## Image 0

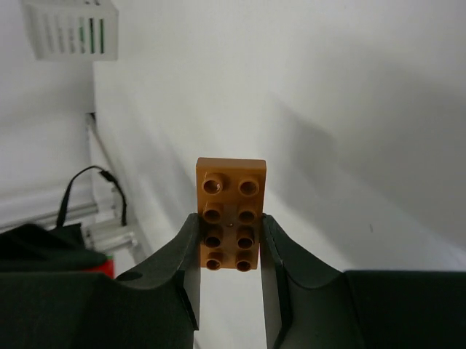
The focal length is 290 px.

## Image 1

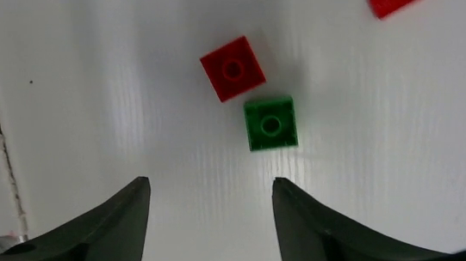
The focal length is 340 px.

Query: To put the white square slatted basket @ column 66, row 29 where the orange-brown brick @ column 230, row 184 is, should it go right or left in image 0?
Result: right
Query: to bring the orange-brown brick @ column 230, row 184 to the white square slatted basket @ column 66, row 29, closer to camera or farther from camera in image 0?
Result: farther
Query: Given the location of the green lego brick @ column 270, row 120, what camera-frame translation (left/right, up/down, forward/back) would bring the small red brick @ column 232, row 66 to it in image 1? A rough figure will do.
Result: right by 0.03 m, down by 0.03 m, forward by 0.01 m
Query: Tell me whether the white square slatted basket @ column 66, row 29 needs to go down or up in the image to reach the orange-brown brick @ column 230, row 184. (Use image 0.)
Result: down
